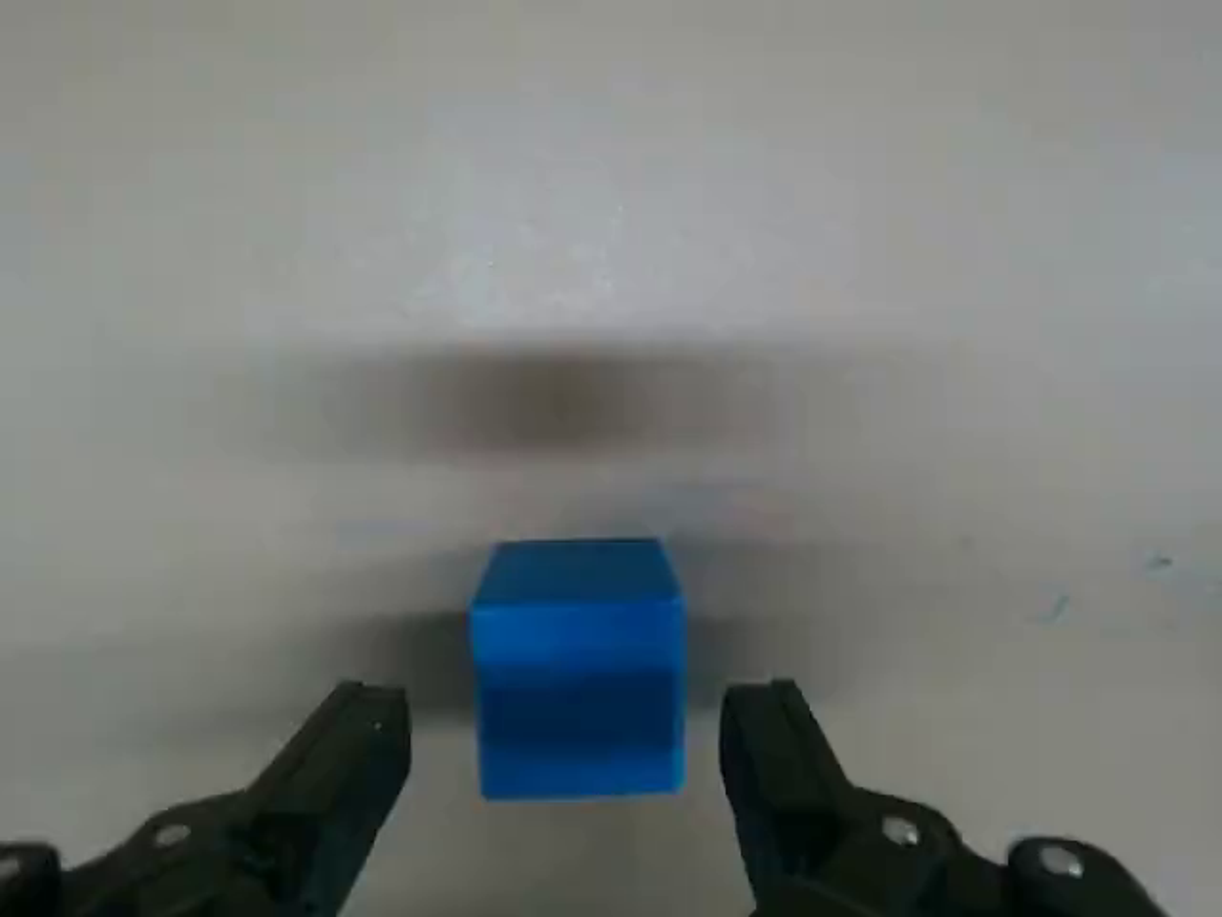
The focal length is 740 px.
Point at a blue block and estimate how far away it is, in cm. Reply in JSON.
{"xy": [579, 661], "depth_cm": 16.5}
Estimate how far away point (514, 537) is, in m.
0.208
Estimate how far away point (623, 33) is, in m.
0.186
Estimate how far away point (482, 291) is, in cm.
19.5
